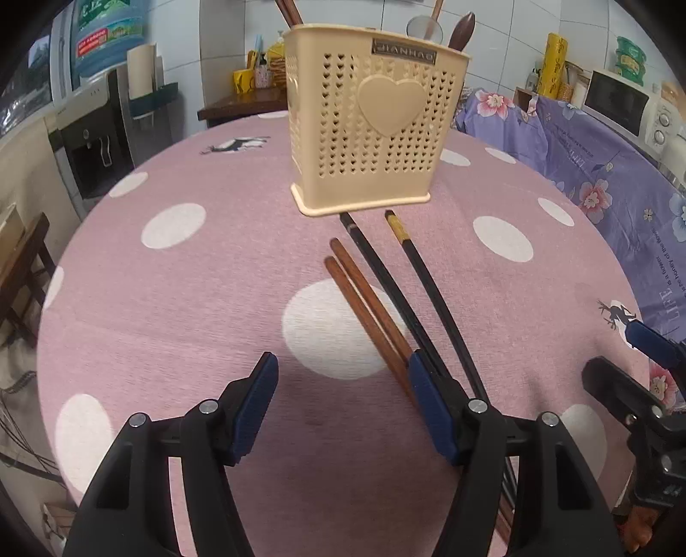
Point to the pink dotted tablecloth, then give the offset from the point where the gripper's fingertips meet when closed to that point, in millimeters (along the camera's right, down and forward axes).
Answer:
(172,300), offset (-118, -26, 23)

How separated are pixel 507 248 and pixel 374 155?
0.491 ft

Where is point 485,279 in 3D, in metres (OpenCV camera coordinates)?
(0.110, -0.007, 0.184)

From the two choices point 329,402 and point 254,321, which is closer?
point 329,402

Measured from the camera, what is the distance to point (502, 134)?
59.5 centimetres

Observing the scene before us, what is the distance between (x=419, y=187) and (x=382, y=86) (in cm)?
11.2

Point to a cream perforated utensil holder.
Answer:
[377, 129]

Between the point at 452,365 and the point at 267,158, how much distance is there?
1.024 feet

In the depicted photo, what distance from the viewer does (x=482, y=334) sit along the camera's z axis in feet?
0.499

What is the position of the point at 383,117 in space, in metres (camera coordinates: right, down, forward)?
(0.030, -0.126, 0.164)

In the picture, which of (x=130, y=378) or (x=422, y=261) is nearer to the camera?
(x=130, y=378)

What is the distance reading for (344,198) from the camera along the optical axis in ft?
0.710

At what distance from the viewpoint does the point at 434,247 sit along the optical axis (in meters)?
0.204

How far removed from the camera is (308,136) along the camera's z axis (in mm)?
163

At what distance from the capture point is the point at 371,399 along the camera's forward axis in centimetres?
12.4

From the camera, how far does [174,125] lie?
26.58 inches

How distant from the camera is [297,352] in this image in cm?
13.9

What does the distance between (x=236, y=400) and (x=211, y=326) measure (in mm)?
81

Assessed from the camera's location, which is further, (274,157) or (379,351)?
(274,157)

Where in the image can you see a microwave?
[618, 101]
